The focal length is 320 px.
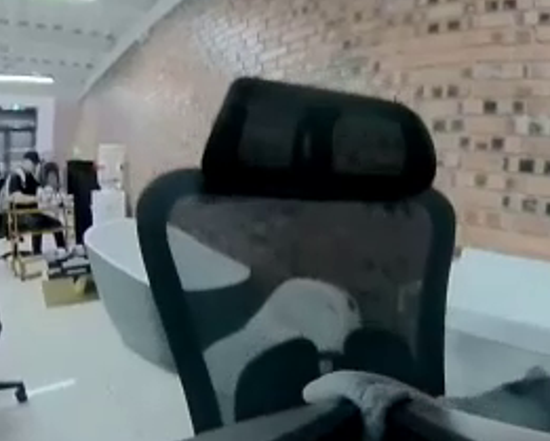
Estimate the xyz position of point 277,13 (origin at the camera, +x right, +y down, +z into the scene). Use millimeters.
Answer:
(-38, -1136, 1636)

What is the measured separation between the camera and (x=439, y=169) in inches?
39.12

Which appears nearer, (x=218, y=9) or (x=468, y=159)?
(x=468, y=159)

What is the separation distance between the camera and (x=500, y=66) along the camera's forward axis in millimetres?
809

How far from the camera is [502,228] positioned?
82.8cm

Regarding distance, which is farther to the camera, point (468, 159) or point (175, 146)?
point (175, 146)

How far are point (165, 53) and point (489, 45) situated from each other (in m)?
2.741

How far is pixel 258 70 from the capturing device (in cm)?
175.5

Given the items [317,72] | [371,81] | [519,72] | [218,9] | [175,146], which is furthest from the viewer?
[175,146]

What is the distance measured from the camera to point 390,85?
113.0 centimetres

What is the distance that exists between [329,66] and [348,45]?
0.127 meters

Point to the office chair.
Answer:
[317,262]

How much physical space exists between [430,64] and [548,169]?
0.566 m

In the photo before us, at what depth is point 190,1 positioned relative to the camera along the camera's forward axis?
8.094ft

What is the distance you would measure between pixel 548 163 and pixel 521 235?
24.2cm

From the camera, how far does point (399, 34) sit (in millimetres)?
1089

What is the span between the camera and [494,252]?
0.849 m

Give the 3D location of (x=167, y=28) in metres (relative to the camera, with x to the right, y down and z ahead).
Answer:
(-1.053, -1.750, 2.795)
